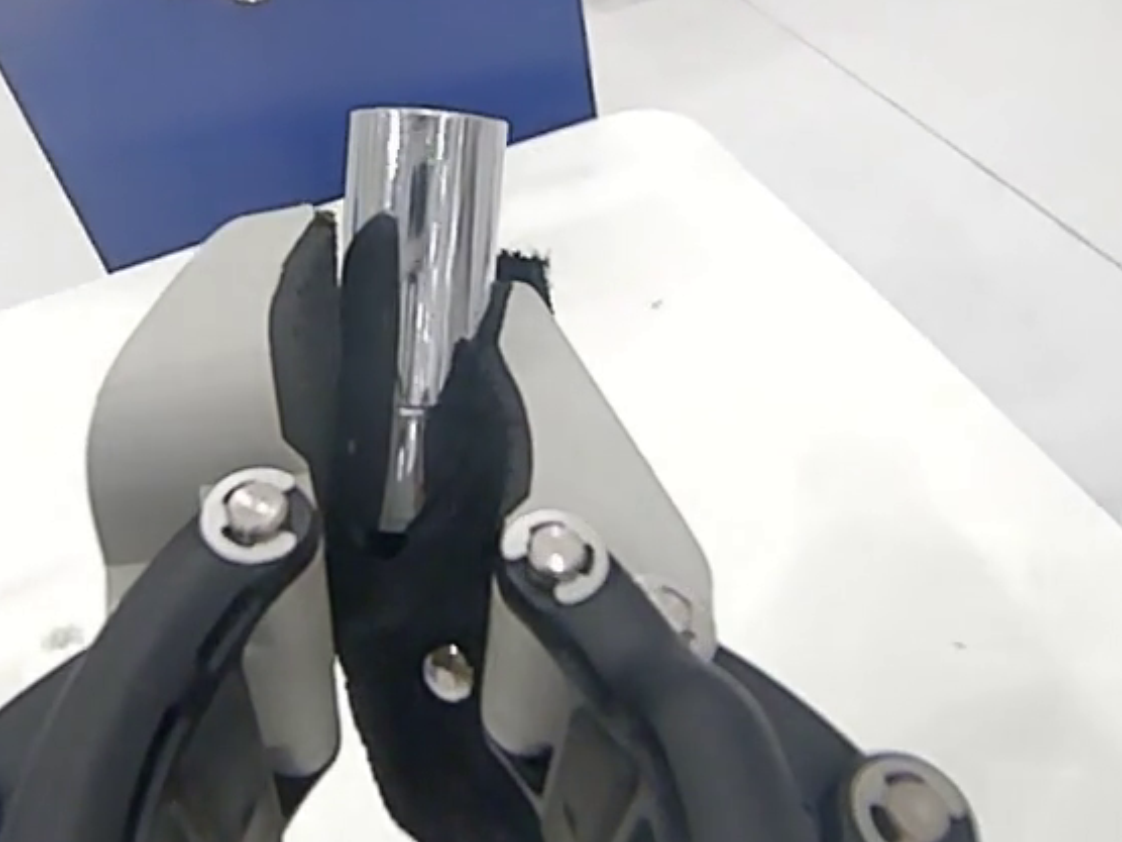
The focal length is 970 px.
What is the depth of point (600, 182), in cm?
62.2
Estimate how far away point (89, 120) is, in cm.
69.7
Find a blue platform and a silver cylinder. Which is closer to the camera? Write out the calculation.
Blue platform: at (192, 114), depth ≈ 69.4 cm
Silver cylinder: at (416, 164), depth ≈ 12.0 cm
Compare the depths: 12.0 < 69.4
Answer: silver cylinder
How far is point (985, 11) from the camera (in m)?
1.851
